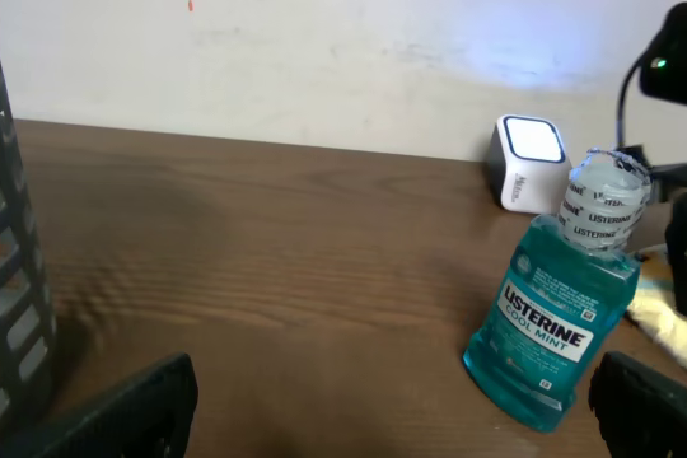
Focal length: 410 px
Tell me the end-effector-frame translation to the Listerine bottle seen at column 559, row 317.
9.3 centimetres to the right, then 7.1 centimetres down, then 11.2 centimetres forward
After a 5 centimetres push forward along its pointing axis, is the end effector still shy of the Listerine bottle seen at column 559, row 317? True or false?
true
